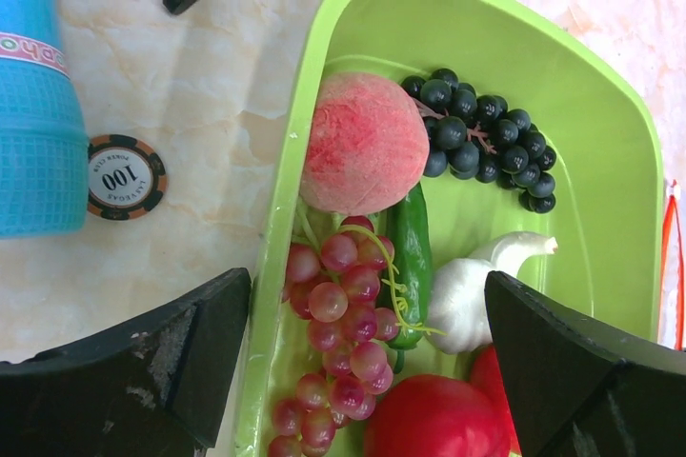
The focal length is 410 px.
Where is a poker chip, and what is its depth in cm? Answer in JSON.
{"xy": [127, 167], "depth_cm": 19.1}
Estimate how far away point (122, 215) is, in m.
0.190
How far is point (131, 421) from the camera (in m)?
0.076
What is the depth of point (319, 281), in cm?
20.0
